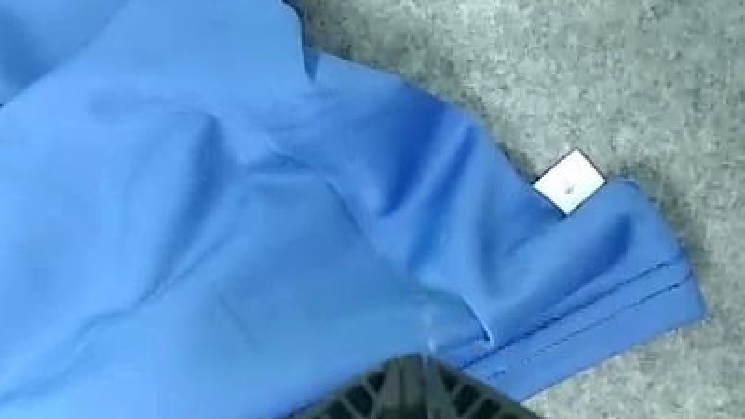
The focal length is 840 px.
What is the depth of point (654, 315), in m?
0.231
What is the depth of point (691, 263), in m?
0.241
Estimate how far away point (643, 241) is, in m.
0.224
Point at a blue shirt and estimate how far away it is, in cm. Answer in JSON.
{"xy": [120, 202], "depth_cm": 21.5}
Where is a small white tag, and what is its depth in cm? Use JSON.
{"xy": [570, 181], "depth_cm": 23.7}
